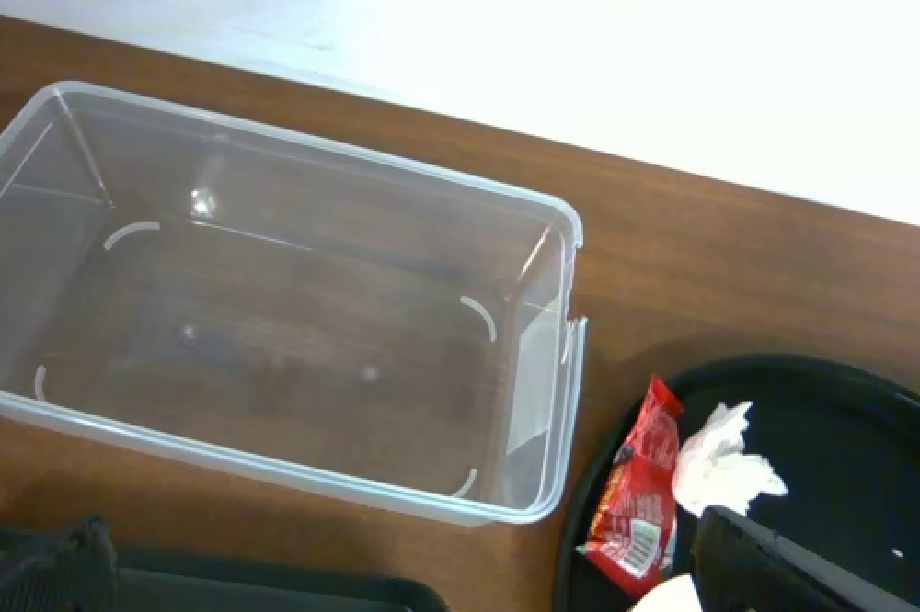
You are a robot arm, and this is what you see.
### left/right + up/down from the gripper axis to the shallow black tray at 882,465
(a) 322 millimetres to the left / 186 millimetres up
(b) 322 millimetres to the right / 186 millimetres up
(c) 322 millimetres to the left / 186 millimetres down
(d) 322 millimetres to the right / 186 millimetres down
d

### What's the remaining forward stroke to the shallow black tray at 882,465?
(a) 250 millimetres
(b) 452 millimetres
a

